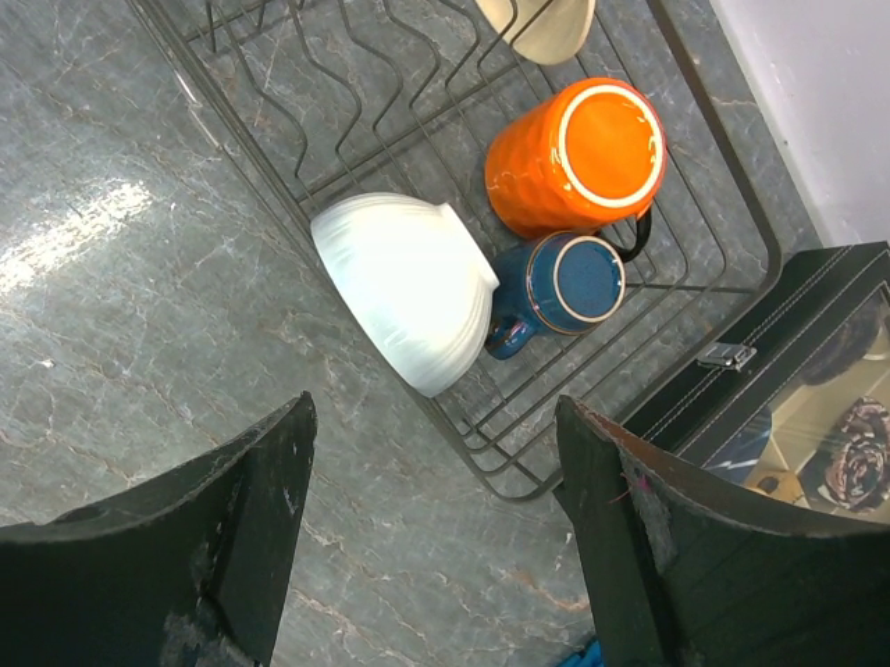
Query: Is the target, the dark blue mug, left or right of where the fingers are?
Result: Right
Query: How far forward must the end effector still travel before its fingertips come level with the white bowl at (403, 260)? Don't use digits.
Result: One hundred ten millimetres
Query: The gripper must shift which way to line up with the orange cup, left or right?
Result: Right
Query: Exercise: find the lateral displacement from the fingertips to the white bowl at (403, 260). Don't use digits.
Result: Fifteen millimetres left
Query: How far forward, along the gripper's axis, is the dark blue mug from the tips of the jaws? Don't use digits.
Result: One hundred forty-three millimetres
